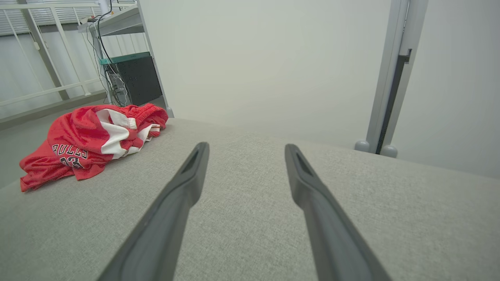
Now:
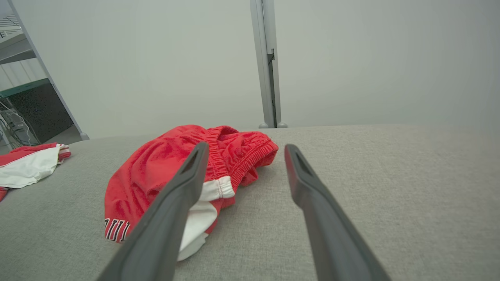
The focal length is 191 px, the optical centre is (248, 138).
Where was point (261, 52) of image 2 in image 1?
[391, 51]
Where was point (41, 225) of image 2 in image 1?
[119, 220]
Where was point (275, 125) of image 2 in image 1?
[379, 147]
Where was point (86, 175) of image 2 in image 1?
[172, 165]
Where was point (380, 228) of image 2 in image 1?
out of view
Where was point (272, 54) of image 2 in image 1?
[406, 55]
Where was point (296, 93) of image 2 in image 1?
[426, 112]
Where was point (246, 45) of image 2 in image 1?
[372, 39]
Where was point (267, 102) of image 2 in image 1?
[377, 116]
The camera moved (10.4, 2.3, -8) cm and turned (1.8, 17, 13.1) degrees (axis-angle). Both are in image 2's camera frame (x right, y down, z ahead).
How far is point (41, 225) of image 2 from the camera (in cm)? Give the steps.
Same point in image 1: (119, 220)
Lens distortion: too large to triangulate
Depth by eye ≈ 25.1 cm
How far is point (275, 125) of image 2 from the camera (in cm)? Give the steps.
Same point in image 1: (379, 147)
Lens distortion: small
Without the rotation = (379, 147) rotated by (-1.8, -17, -13.1) degrees = (308, 131)
Disparity in x = 308 - 275 = 33 px
Pixels from centre = 308 - 248 = 60 px
Depth = (focal length · move right - pixels from centre · move ahead) / disparity = (191 · 10.4 - 60 · (-8)) / 33 = (1986.4 - (-480)) / 33 = 2466.4 / 33 = 74.7 cm
